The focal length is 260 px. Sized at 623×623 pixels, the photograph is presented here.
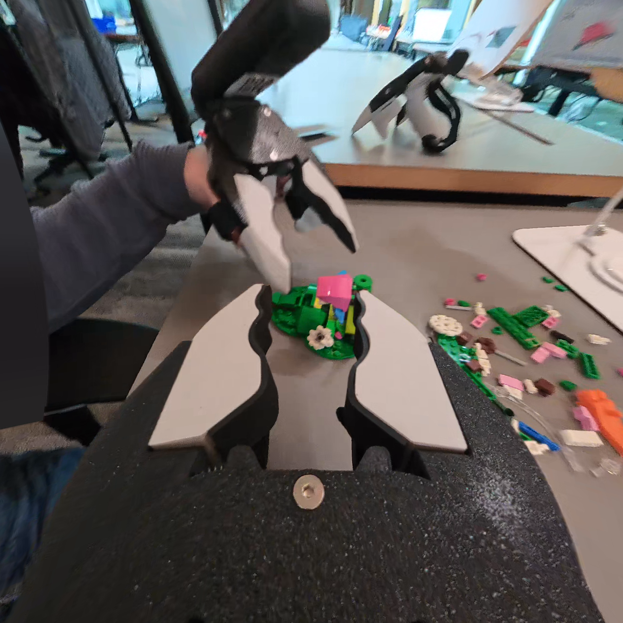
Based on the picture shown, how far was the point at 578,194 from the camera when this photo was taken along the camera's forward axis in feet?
1.352

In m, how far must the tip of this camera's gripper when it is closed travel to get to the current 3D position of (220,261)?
0.195

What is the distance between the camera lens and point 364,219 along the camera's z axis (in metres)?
0.374

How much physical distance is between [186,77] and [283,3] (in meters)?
0.202

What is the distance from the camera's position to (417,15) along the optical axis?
14.295ft

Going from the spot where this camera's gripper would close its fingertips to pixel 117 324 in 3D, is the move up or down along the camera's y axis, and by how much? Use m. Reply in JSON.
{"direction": "down", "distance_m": 0.023}

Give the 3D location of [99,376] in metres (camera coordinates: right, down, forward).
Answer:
(-0.186, 0.057, 0.229)

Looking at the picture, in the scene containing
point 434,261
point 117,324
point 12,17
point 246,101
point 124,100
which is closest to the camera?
point 246,101

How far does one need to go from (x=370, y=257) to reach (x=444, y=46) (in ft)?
19.570

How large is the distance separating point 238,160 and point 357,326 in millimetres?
165

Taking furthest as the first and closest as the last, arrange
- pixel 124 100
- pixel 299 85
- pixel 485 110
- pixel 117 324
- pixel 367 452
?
pixel 124 100 > pixel 299 85 > pixel 485 110 > pixel 117 324 > pixel 367 452

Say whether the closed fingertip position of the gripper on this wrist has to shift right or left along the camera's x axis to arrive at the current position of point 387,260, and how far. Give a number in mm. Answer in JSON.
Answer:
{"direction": "right", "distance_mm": 90}

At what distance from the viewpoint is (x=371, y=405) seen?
0.230 ft

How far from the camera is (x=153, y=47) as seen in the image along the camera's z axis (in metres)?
0.233

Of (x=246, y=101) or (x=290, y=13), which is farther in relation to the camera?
(x=246, y=101)

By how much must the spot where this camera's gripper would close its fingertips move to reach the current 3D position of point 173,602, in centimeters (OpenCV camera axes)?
(-2.0, 5.2, -10.6)

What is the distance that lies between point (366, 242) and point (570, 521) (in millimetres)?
290

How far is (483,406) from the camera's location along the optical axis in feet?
0.230

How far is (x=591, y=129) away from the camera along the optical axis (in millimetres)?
2107

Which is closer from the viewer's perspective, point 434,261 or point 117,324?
point 117,324

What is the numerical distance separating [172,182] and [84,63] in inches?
88.44

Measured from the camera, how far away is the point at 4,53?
4.057 ft

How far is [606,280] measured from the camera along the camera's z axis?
0.943 feet

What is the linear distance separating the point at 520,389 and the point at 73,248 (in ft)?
1.271

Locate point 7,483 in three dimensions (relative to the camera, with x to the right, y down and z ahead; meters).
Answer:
(-0.289, 0.164, 0.249)

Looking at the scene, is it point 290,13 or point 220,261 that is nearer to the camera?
point 290,13

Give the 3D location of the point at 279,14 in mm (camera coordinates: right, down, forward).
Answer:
(-17, -156, 137)
